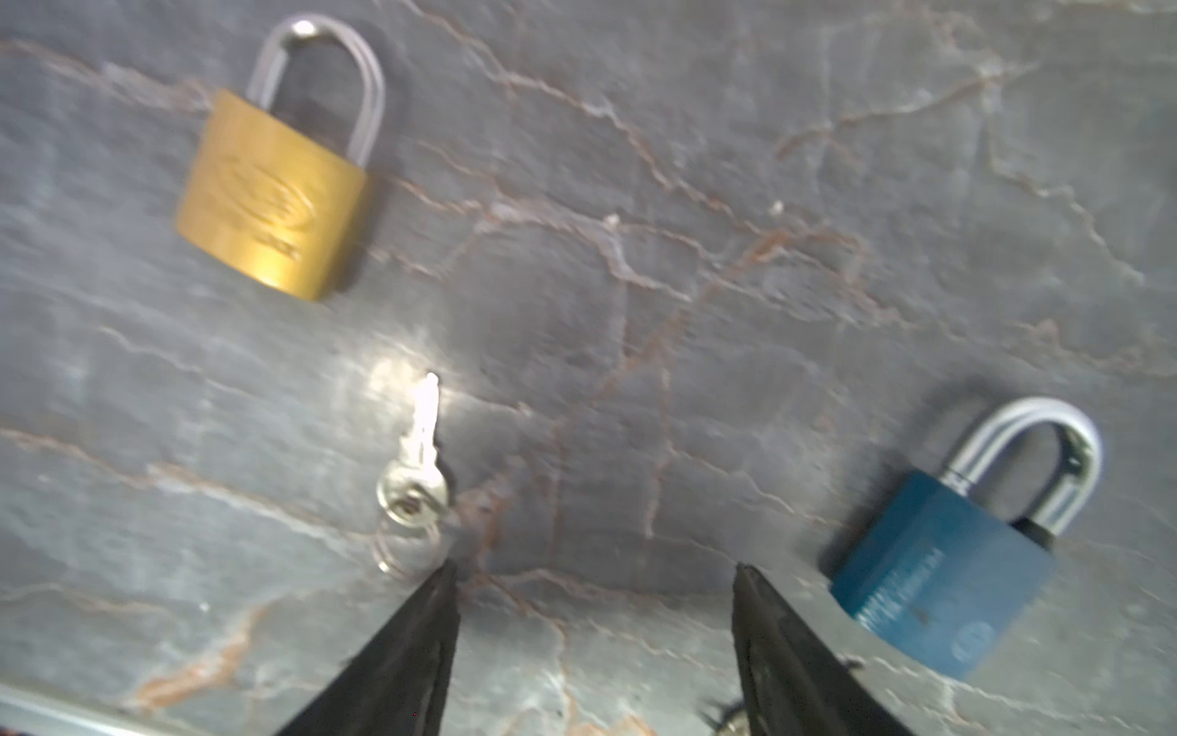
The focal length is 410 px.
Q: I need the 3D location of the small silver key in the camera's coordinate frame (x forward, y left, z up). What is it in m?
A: (0.092, 0.041, -0.028)
